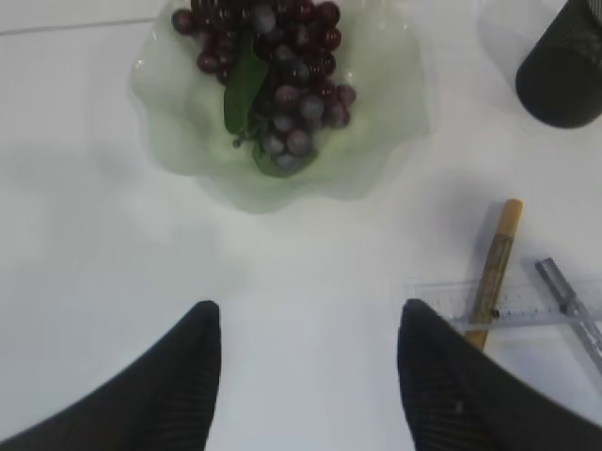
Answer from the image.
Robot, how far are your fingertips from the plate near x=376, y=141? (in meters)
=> 0.271 m
